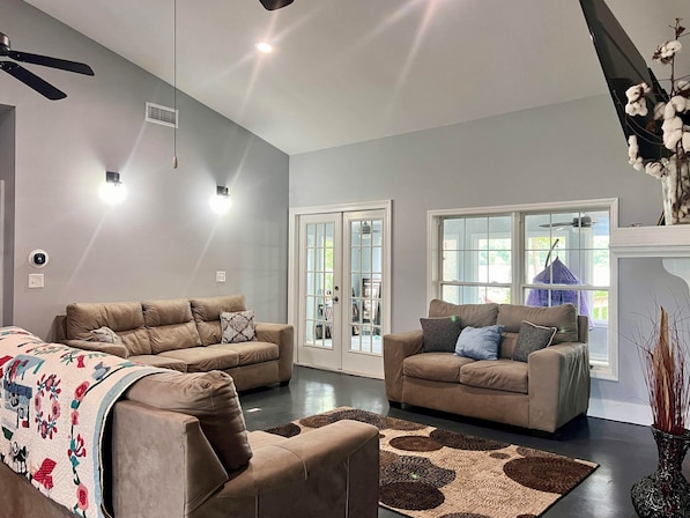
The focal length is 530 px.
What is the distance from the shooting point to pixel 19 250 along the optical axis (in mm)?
4662

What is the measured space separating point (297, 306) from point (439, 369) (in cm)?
288

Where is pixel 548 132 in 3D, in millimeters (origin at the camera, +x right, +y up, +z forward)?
(1890, 1177, 4943)

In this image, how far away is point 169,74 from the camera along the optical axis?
5680 mm

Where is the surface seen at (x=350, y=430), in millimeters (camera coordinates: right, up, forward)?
(24, -732, 2260)

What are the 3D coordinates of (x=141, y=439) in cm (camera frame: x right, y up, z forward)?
(-67, -60, 174)

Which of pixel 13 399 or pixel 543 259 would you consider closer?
pixel 13 399

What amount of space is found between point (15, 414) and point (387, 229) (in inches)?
177

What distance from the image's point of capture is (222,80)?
5622 millimetres

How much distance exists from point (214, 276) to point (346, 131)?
2332mm

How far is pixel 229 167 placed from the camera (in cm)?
649

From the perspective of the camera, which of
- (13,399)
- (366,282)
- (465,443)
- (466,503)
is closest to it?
(13,399)

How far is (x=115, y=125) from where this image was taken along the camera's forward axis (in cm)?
537

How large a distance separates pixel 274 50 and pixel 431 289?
290 centimetres

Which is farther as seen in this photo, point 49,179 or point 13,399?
point 49,179

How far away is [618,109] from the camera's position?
2073mm

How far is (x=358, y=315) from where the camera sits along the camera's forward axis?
647 cm

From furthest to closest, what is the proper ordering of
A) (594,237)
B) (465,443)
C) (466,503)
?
1. (594,237)
2. (465,443)
3. (466,503)

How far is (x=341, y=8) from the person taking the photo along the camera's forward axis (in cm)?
411

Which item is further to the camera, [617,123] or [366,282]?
[366,282]

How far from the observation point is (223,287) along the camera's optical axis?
6.41 metres

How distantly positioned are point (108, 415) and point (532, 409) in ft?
10.8

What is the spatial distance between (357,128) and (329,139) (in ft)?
1.65
